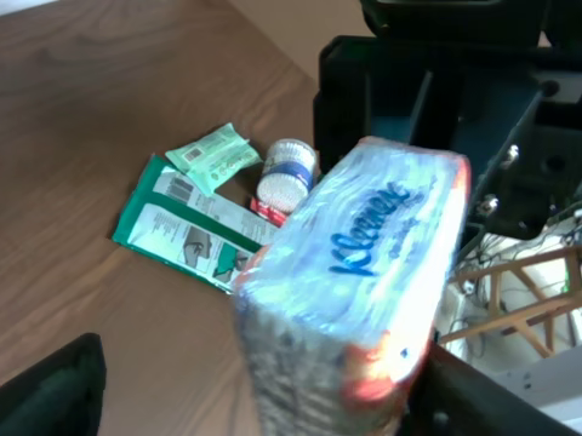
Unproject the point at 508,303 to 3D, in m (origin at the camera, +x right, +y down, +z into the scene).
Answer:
(1.080, 0.427, 2.052)

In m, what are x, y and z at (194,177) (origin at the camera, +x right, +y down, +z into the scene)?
(-0.133, -0.055, 0.530)

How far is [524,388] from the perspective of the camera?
0.394 m

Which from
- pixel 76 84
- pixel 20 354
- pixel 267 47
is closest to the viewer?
pixel 20 354

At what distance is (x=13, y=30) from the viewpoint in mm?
489

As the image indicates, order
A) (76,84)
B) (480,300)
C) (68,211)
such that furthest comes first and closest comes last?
(480,300) > (76,84) > (68,211)

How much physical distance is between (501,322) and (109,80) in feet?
6.033

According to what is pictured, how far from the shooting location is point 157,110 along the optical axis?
22.40 inches

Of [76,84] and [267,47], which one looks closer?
[76,84]

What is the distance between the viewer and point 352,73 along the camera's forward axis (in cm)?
14.9

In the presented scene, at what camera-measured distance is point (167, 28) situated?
0.671 m

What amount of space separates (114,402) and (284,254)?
38.7 cm

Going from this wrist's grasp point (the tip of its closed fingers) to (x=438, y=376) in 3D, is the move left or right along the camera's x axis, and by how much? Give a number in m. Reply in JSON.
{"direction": "right", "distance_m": 0.038}

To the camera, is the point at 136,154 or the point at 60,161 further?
the point at 136,154

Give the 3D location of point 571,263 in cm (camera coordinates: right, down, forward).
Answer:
(114.7, 18.7, 170.8)

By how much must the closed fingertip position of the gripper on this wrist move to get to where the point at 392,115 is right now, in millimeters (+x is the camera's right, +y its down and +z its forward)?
(42, -67, 37)

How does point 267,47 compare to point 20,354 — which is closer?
point 20,354

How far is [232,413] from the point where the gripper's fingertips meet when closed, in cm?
38.3

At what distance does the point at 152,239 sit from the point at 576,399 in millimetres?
426

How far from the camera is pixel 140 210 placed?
1.511ft

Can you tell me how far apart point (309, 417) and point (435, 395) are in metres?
0.033

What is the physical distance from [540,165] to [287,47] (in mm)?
789

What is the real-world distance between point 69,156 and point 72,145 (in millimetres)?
17

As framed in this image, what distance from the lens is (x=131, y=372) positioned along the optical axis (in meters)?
0.386

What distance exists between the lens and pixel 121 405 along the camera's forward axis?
1.204ft

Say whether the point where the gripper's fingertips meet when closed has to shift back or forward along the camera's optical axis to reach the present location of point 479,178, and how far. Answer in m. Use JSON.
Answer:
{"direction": "forward", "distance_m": 0.018}

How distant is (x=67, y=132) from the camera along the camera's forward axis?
46.8 centimetres
